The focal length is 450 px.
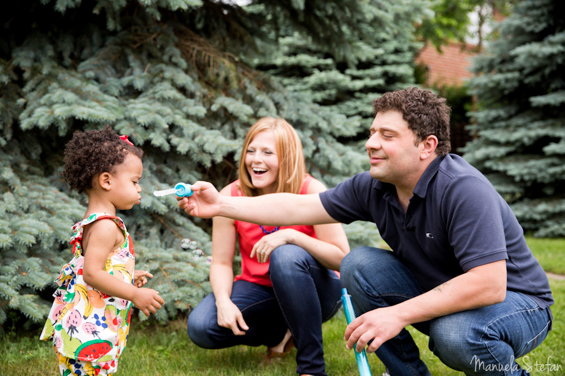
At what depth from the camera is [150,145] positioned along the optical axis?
3.19 metres

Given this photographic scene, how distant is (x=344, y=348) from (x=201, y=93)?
2.05 meters

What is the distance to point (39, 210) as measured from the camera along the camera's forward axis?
253 cm

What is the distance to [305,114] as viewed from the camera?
3707mm

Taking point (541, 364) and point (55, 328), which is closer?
point (55, 328)

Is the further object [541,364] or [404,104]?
[541,364]

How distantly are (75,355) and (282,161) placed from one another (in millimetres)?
1312

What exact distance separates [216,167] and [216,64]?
0.82m

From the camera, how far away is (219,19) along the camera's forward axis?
3822 mm

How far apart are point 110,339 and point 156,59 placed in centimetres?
219

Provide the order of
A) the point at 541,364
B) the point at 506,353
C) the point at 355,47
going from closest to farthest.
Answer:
the point at 506,353 < the point at 541,364 < the point at 355,47

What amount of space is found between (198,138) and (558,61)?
5.86m

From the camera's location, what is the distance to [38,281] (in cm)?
232

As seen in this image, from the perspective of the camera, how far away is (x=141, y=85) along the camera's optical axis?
3072 millimetres

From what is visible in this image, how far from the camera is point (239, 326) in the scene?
2.26 m

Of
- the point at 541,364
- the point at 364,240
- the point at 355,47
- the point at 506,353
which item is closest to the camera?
the point at 506,353

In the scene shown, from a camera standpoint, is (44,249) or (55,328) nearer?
(55,328)

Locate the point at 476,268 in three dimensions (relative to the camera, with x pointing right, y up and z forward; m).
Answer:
(0.67, -0.28, 1.56)

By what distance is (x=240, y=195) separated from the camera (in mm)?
2504

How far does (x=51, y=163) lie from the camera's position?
2.98 m

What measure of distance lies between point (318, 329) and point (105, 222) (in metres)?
1.09

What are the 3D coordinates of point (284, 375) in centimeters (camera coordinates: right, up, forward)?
(1, -93, 222)

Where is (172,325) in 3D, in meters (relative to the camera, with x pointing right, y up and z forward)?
(-0.72, -0.90, 2.92)
